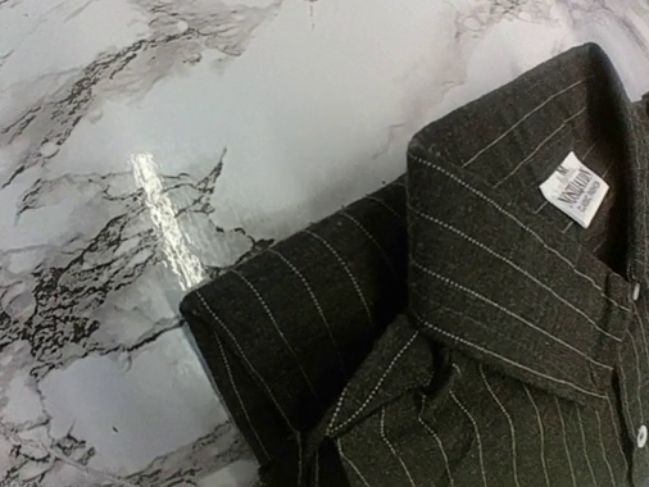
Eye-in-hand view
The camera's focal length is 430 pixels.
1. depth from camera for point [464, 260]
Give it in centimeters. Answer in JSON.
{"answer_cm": 10.9}
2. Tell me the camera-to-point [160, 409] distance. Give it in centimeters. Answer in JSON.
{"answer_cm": 12.5}
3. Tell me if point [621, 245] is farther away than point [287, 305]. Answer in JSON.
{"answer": true}
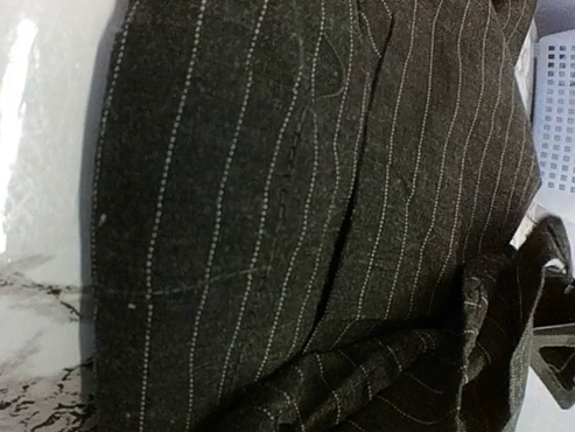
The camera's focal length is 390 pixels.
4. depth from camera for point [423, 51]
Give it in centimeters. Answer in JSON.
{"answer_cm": 11.2}
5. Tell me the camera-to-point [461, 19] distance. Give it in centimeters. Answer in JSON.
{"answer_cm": 11.9}
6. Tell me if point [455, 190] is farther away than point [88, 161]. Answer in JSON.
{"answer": true}
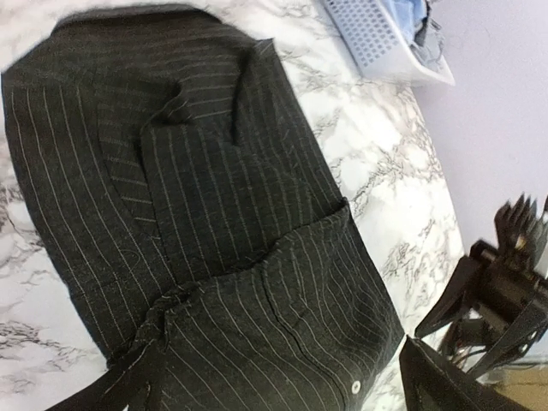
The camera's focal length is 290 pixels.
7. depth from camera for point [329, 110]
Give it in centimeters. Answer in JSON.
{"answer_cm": 35.2}
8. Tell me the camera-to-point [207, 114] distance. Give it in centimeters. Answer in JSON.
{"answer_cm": 22.6}
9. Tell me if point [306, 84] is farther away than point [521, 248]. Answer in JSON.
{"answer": true}
